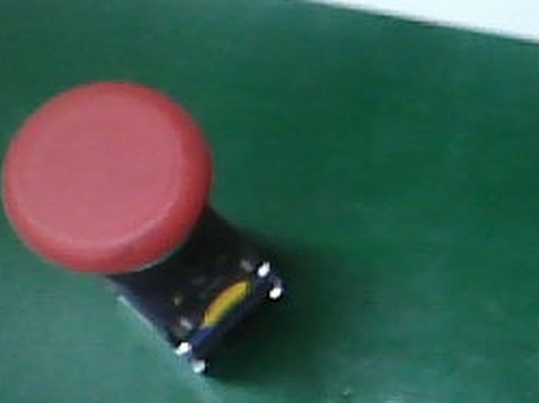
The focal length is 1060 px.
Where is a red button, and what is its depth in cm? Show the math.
Position in the image: (111, 164)
Edges: (3, 177), (210, 177)
Apparent size = 210 - 3 = 207 px
Physical size ~ 3.8 cm
Distance from the camera = focal length * physical size / apparent size = 1060 * 3.8 / 207 = 19.5 cm
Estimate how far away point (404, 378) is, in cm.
25.8
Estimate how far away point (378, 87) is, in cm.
28.0
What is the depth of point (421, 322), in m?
0.262
